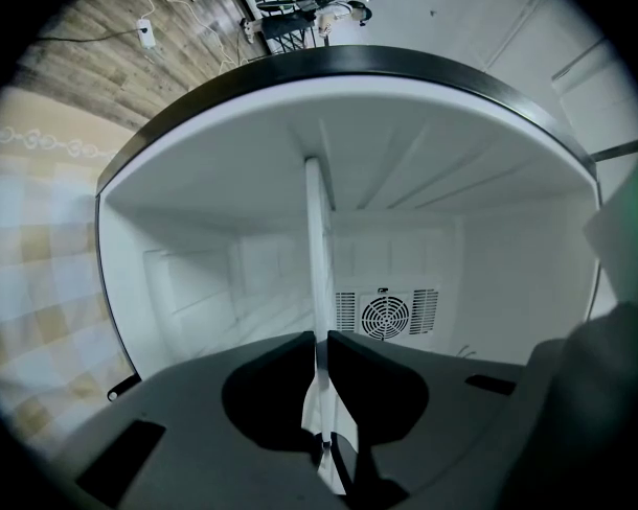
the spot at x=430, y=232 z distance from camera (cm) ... 21.5
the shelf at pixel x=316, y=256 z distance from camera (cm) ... 9.6
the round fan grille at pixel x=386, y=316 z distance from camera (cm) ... 23.1
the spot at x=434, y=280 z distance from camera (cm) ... 21.9
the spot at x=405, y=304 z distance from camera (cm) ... 22.6
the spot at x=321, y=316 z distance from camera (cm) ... 9.8
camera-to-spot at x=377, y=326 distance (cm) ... 23.4
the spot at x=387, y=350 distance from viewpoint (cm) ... 6.5
